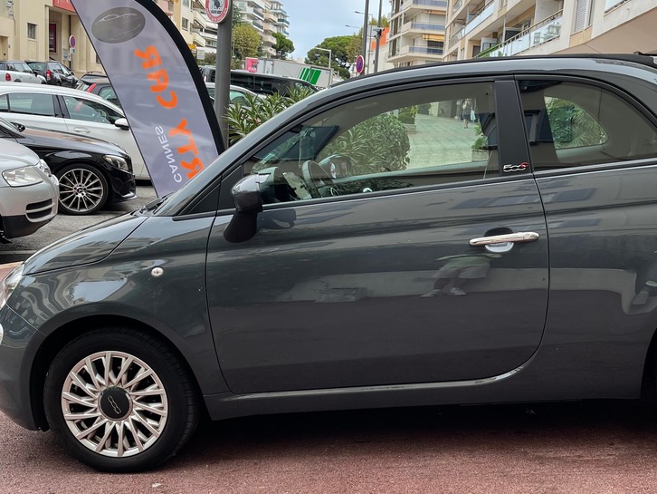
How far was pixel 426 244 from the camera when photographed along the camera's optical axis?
3411mm

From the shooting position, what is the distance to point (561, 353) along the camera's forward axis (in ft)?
11.2

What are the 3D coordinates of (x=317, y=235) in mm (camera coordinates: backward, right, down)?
(-3492, -45, -50)

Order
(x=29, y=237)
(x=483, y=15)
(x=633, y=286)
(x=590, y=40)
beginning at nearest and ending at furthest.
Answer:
(x=633, y=286) < (x=29, y=237) < (x=590, y=40) < (x=483, y=15)

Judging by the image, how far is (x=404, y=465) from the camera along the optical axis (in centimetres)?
363

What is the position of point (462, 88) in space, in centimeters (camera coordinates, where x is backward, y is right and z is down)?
(-360, 60, -70)

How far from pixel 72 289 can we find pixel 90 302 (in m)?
0.11

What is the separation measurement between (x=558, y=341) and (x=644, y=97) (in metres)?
1.13

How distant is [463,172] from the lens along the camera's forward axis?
3.52 meters

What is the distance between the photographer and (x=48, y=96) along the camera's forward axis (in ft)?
43.9

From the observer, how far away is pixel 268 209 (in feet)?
11.7

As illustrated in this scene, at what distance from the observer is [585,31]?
79.0 feet

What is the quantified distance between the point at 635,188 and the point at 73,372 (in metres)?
2.57

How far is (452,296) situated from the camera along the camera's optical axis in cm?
341

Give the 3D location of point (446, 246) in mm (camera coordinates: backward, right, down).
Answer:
(-3400, 495, -4)

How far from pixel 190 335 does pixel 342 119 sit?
1165 mm

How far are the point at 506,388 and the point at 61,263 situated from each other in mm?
2042

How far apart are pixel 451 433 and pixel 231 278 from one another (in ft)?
4.37

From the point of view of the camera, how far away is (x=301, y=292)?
3491mm

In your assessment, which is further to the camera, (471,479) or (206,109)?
(206,109)

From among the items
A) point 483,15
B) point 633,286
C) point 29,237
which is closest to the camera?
point 633,286

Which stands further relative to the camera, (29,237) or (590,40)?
(590,40)
